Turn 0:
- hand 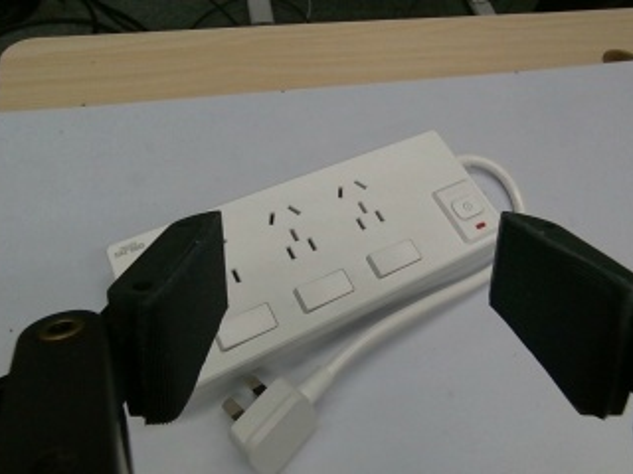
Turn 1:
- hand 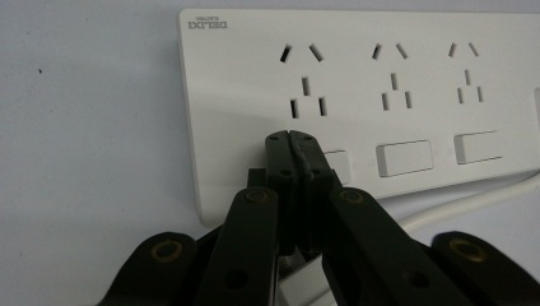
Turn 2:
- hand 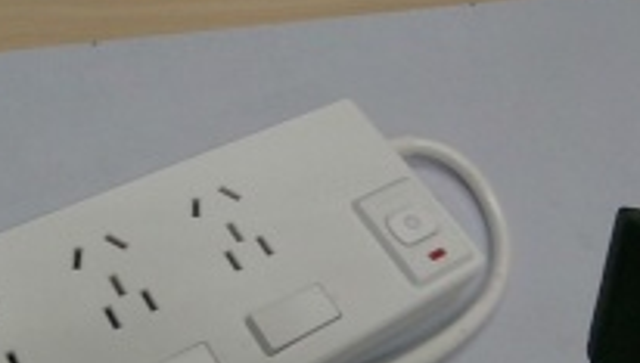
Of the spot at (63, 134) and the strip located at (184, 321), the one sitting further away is the spot at (63, 134).
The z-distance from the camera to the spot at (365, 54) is 33.0 cm.
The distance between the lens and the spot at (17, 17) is 31.6 cm.
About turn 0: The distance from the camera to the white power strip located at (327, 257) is 23.1 cm.
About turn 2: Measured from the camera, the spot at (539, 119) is 33.3 cm away.
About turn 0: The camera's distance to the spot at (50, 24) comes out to 124.3 cm.
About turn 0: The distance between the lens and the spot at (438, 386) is 23.0 cm.
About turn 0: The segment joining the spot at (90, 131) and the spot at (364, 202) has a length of 18.7 cm.
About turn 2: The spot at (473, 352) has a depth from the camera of 25.1 cm.
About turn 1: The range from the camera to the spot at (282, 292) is 10.1 cm.
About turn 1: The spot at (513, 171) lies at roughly 14.1 cm from the camera.
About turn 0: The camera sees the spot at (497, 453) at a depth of 21.7 cm.
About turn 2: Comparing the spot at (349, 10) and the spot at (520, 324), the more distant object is the spot at (349, 10).
